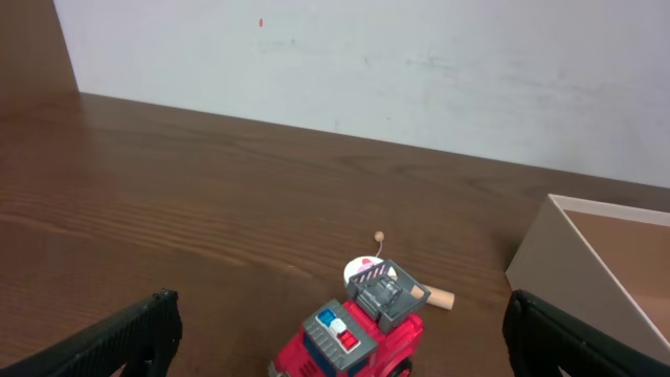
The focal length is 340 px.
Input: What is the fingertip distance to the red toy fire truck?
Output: 11.5 centimeters
